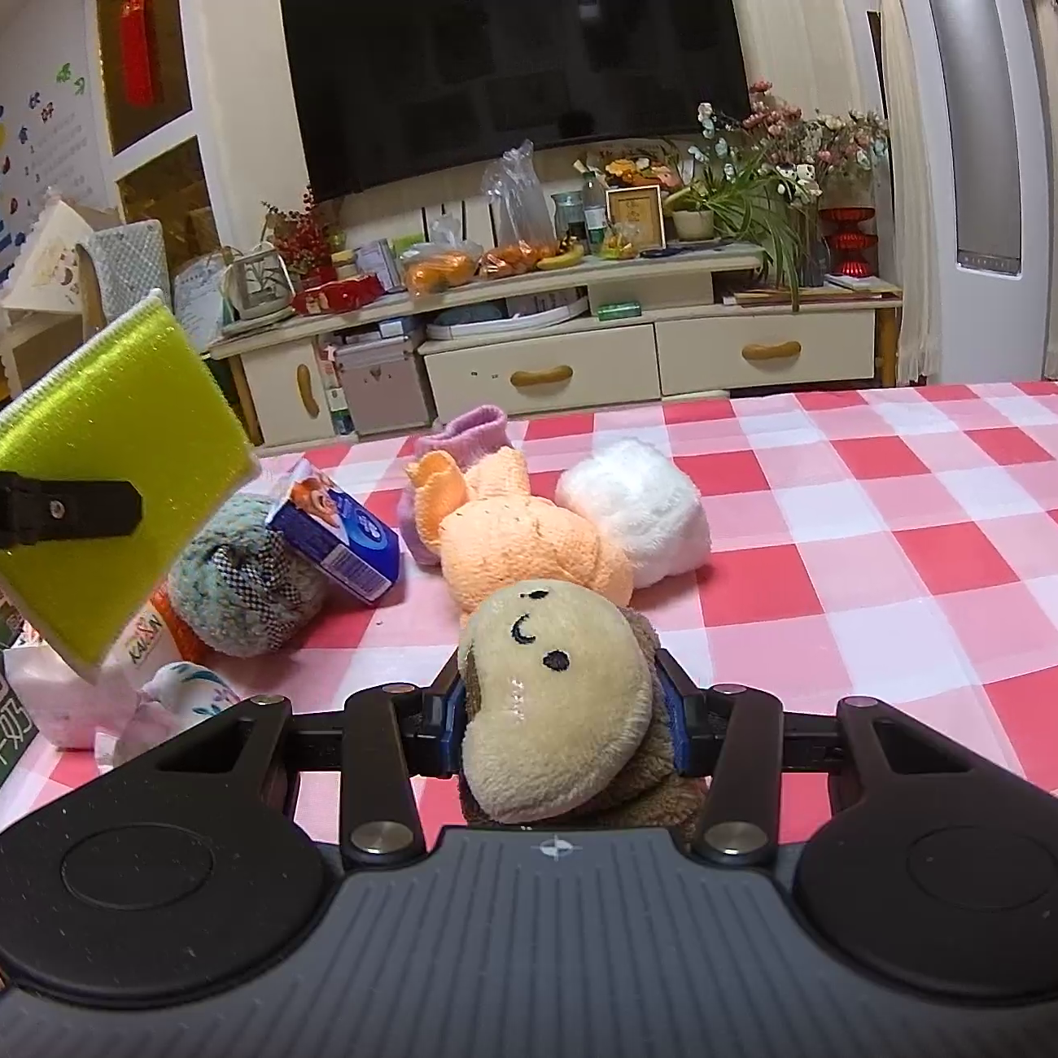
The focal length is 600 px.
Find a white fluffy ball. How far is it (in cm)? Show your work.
Position in the image: (637, 505)
Edges: (591, 456), (696, 569)
Size in the image = sqrt((696 - 591)^2 + (569 - 456)^2) = 154 px
Real size ≈ 6.9 cm
Distance = focal length * real size / size in the image = 600 * 6.9 / 154 = 26.9 cm
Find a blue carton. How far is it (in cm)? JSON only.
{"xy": [336, 538], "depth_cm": 27.1}
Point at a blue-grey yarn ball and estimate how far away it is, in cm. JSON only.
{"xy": [242, 579], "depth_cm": 24.3}
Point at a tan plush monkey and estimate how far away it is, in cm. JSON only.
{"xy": [556, 692], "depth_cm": 9.1}
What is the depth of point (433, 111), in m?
1.288
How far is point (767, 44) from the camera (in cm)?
115.3
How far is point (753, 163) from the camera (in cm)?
124.8
